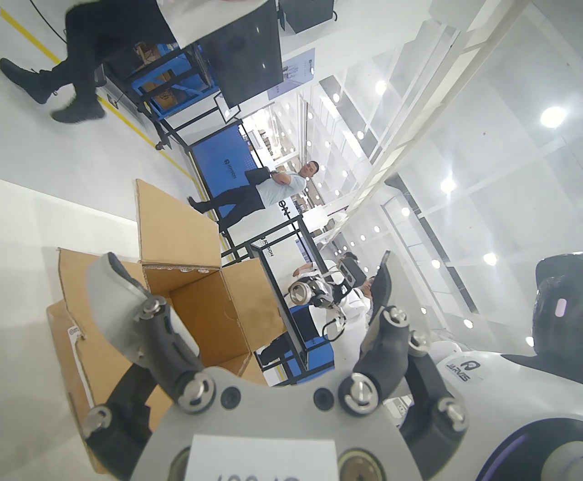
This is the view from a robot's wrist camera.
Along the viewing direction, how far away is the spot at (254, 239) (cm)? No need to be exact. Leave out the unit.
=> 127
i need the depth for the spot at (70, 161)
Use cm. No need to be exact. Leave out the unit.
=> 118
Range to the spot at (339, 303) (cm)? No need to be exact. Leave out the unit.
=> 56
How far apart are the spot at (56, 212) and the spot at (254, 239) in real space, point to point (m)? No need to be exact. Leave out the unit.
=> 0.94
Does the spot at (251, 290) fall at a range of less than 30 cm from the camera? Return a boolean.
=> false
